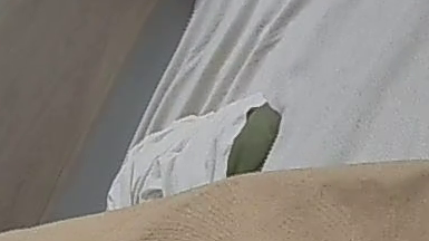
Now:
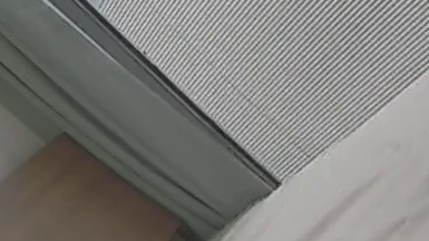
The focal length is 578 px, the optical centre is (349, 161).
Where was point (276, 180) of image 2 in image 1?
out of view
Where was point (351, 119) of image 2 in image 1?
out of view
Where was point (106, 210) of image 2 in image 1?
out of view
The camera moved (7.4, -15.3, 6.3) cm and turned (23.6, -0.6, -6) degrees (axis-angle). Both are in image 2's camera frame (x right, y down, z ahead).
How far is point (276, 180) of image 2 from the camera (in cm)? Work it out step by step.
Match in image 1: out of view, so can't triangulate
Depth by eye ≈ 140.9 cm
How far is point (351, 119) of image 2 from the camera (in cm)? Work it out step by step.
Match in image 1: out of view, so can't triangulate
Depth by eye ≈ 127.4 cm
